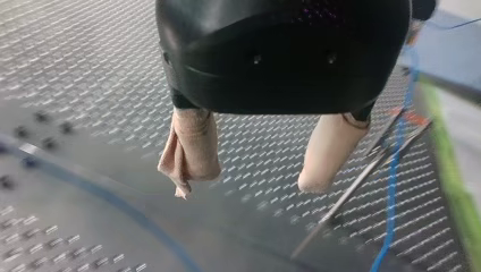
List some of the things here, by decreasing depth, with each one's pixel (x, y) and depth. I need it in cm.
1. blue cable: [414, 58]; 94.0 cm
2. metal rod: [386, 155]; 33.4 cm
3. blue cable: [121, 204]; 32.9 cm
4. metal rod: [382, 134]; 31.8 cm

